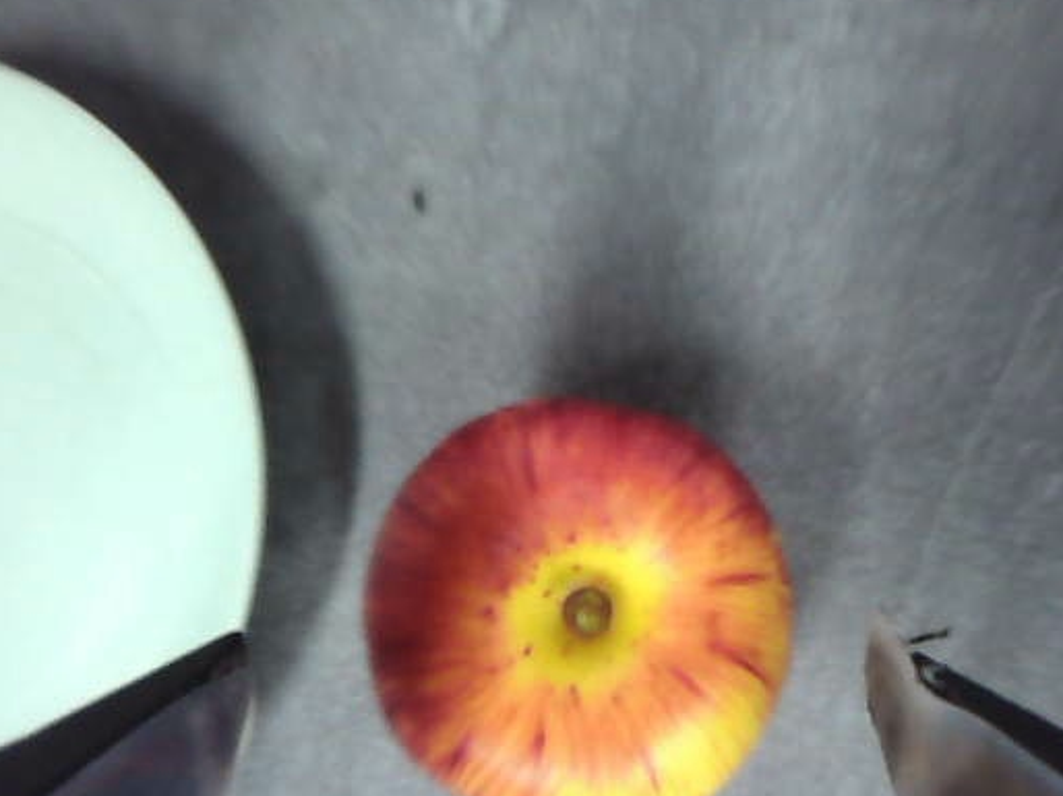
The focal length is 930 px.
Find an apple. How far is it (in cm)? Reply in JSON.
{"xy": [580, 600], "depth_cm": 13.9}
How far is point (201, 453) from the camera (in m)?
0.20
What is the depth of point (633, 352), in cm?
20.0
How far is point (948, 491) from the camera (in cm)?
18.8
